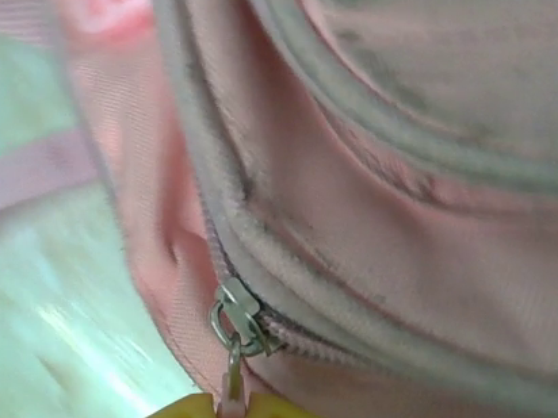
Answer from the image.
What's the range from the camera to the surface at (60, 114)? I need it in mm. Roughly 215 mm
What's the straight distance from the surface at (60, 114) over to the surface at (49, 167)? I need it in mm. Roughly 23 mm
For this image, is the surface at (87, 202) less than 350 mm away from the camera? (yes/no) Yes
